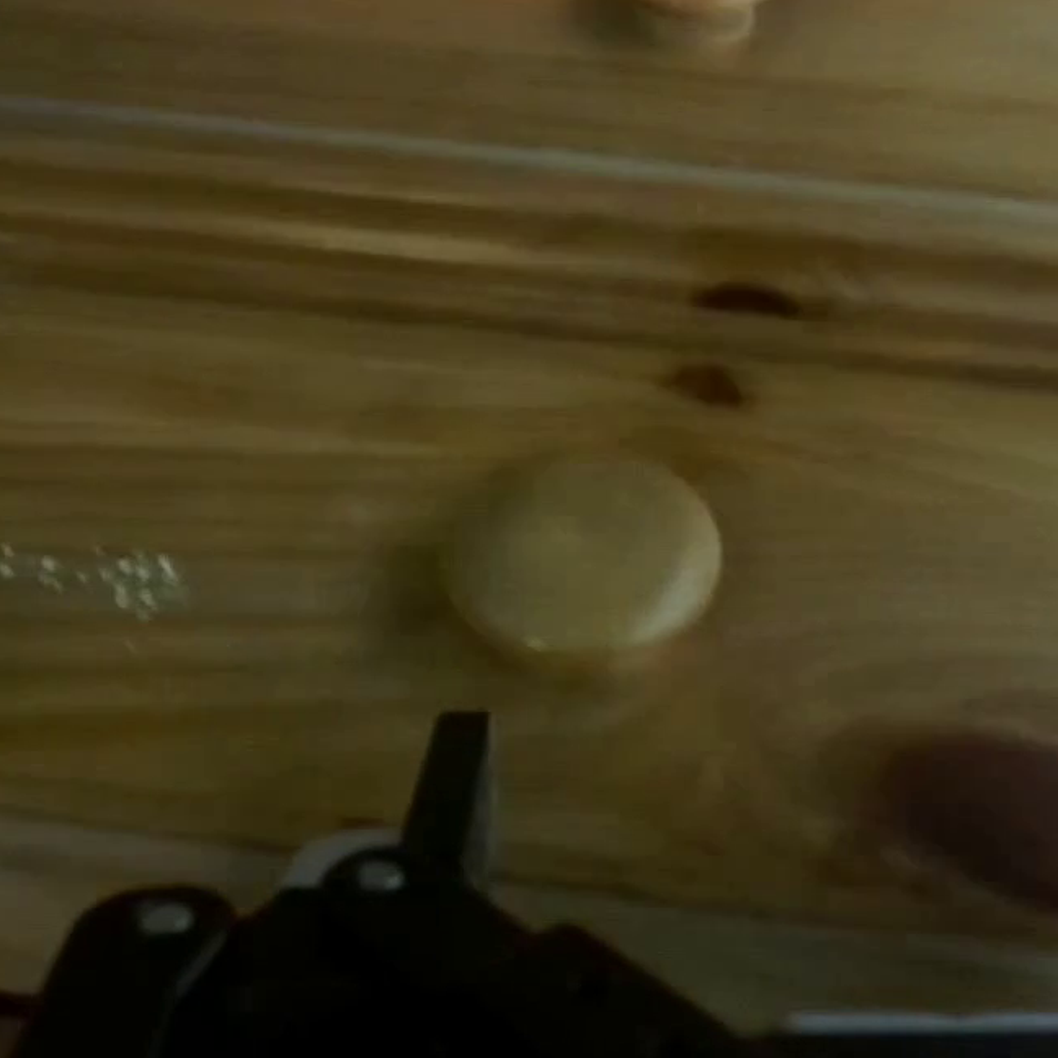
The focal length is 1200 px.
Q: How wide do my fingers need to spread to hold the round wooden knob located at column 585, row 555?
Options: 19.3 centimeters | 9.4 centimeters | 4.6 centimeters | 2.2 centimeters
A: 4.6 centimeters
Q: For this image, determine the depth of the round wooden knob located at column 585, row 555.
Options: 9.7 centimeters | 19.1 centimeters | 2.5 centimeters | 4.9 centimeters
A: 19.1 centimeters
